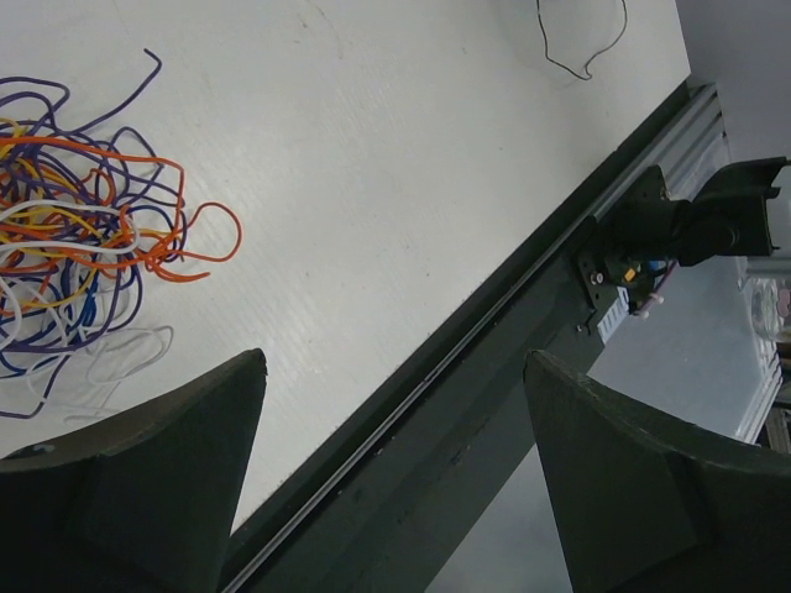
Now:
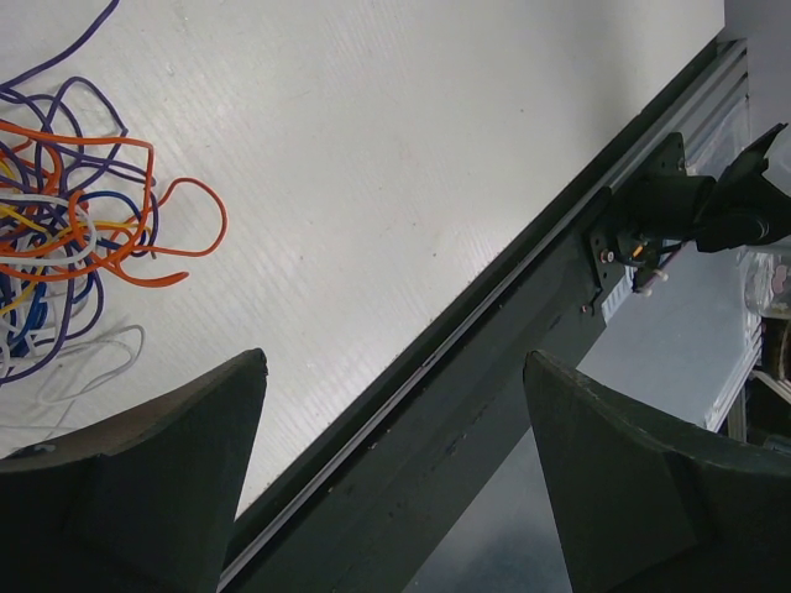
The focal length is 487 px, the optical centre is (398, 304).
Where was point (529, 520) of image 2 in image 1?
[544, 542]
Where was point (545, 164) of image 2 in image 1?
[528, 195]
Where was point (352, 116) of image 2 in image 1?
[348, 155]
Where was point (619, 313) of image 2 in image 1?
[617, 334]
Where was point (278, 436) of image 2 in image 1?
[290, 437]
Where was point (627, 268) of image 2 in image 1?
[620, 290]
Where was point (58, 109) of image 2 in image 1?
[112, 153]
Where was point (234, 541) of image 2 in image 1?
[250, 536]
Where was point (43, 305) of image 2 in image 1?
[95, 302]
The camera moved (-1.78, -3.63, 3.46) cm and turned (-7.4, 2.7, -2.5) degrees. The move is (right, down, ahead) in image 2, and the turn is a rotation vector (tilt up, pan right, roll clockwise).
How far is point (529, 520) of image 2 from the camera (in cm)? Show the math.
Match in image 1: (544, 542)
Lens distortion: small
With the camera's turn undone = (544, 542) rotated by (7.4, -2.7, 2.5) degrees = (504, 471)
Parallax in y = 471 − 520 = -49 px
Pixels from centre = 471 − 304 = 167 px
Depth = (focal length × move down − pixels from centre × move ahead) / parallax = (487 × (-3.63) − 167 × 3.46) / (-49) = (-1767.81 − 577.82) / (-49) = -2345.63 / (-49) = 47.9 cm
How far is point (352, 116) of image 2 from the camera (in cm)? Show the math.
Match in image 1: (348, 155)
Lens distortion: small
With the camera's turn undone = (348, 155) rotated by (7.4, -2.7, 2.5) degrees = (330, 79)
Parallax in y = 79 − 116 = -37 px
Pixels from centre = 79 − 304 = -225 px
Depth = (focal length × move down − pixels from centre × move ahead) / parallax = (487 × (-3.63) − (-225) × 3.46) / (-37) = (-1767.81 − (-778.5)) / (-37) = -989.31 / (-37) = 26.7 cm
